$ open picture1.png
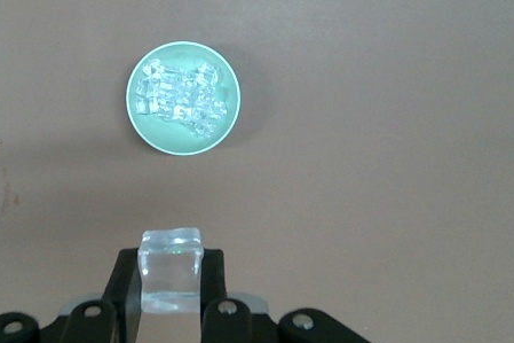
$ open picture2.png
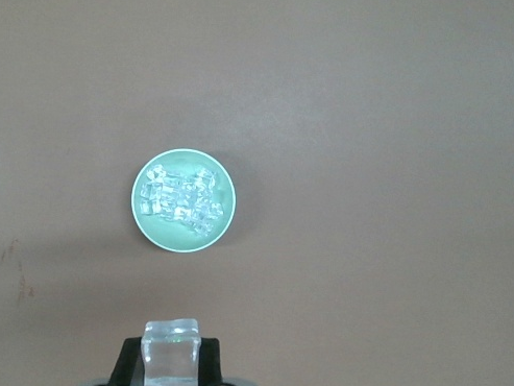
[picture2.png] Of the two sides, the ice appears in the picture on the left.
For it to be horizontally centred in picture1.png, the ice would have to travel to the right.
